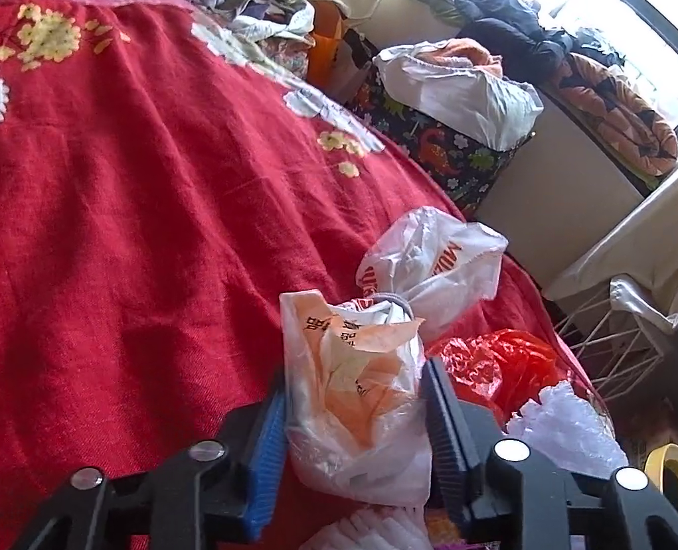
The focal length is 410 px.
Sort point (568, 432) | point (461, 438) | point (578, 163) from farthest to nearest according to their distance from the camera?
point (578, 163) → point (568, 432) → point (461, 438)

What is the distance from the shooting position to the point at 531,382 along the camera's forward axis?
0.479ft

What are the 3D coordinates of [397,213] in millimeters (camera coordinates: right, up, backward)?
(44, 46, -302)

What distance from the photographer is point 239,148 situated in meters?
0.26

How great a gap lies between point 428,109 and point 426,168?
16.7cm

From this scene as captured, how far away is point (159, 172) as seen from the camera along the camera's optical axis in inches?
7.68

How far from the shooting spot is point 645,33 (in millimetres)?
1325

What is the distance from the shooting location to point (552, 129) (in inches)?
48.07

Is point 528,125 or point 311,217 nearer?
point 311,217

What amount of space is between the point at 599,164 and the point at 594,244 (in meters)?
0.29

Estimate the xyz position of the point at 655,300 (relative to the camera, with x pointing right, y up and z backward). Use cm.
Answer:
(103.7, -8.4, -104.6)

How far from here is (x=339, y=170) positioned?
0.31 meters

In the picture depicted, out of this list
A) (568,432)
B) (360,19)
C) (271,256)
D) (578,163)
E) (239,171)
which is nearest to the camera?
(568,432)

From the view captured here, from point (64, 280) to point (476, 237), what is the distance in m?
0.19

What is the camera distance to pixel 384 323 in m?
0.12

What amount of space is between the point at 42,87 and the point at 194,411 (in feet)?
0.81

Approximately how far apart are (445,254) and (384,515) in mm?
119

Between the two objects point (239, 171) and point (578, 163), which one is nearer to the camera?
point (239, 171)

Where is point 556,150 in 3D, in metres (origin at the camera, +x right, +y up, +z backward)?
(0.754, 0.439, -1.238)

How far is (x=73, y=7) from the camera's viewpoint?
0.26 metres

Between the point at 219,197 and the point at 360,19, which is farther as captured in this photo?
the point at 360,19

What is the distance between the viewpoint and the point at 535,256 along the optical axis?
141.9 cm

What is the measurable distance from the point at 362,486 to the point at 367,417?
0.065 feet
